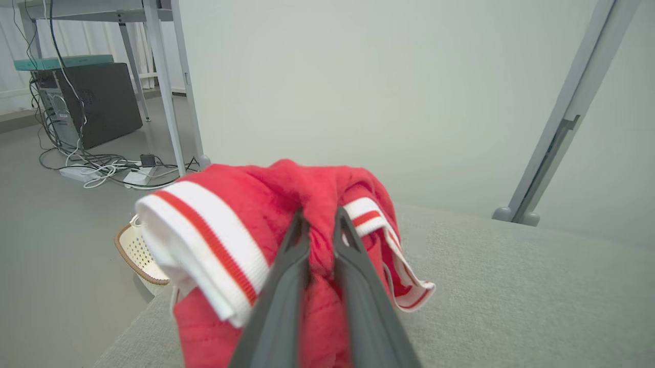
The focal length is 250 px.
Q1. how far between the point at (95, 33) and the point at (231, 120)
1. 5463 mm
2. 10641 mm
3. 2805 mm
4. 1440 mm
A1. 3

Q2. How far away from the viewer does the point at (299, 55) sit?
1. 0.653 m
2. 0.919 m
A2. 1

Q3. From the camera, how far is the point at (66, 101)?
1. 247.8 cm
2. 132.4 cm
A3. 2

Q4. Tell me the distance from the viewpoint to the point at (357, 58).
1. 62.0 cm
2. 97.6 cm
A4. 1

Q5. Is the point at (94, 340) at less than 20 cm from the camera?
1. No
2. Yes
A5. 1

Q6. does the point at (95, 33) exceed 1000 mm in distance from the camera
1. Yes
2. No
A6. 1

